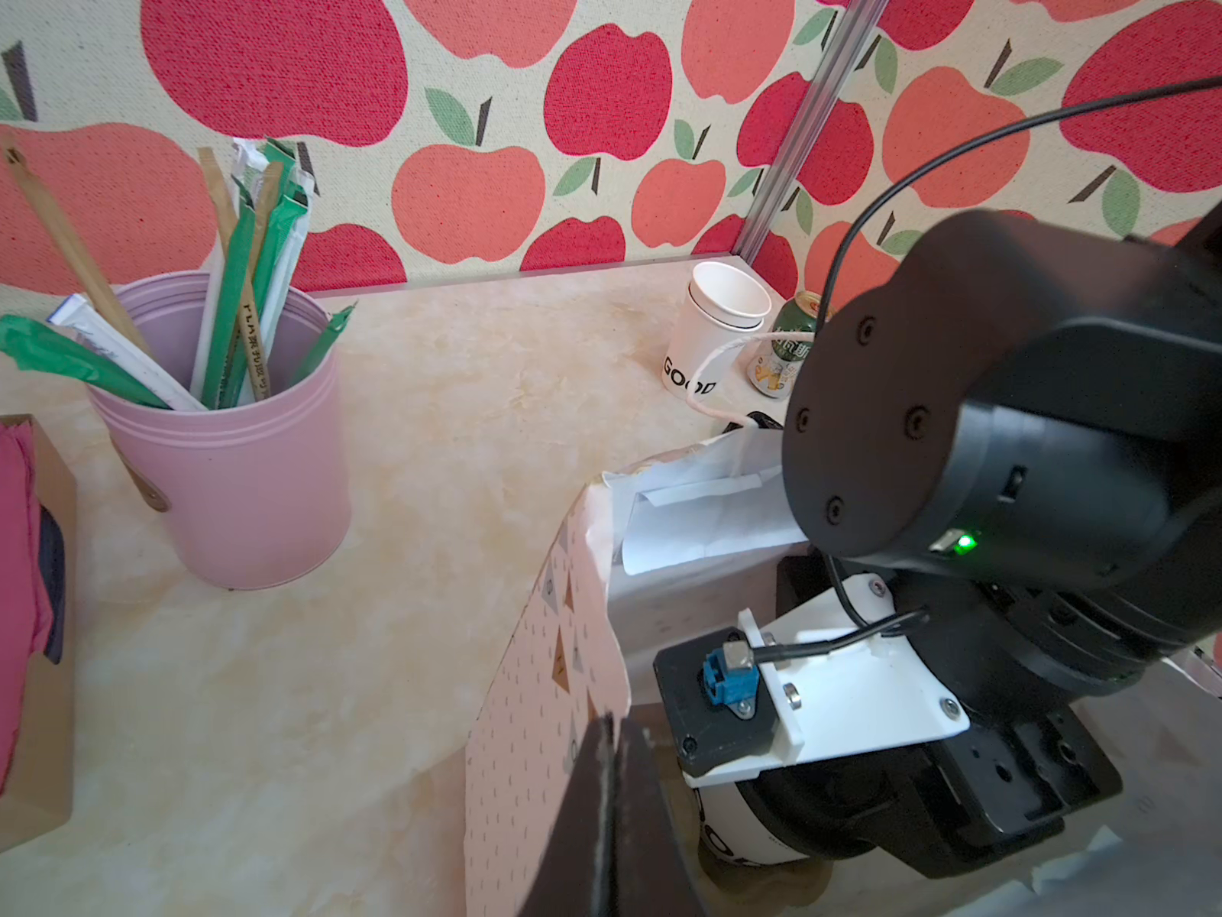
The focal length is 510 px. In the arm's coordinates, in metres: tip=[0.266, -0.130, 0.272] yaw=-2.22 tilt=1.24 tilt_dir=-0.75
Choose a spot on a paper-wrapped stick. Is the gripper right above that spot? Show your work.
Paper-wrapped stick: pixel (46, 208)
Spot straight below the gripper: (476, 895)
Gap right in the image ≈ -0.235 m
Gap up in the image ≈ 0.197 m
Image right, in the arm's axes = (cos(yaw), sin(yaw)) = (cos(-2.22), sin(-2.22)) = (-0.605, -0.797)
Image up, in the arm's axes = (-sin(yaw), cos(yaw)) = (0.797, -0.605)
Move = gap right × image right + gap up × image up = -0.235 × (-0.605, -0.797) + 0.197 × (0.797, -0.605) = (0.299, 0.068) m
New position = tip + move = (0.266, -0.130) + (0.299, 0.068) = (0.565, -0.062) m
Length of the move = √(0.299² + 0.068²) = 0.307 m
Lined up (within 0.02 m)? 0.307 ≥ 0.02, so no
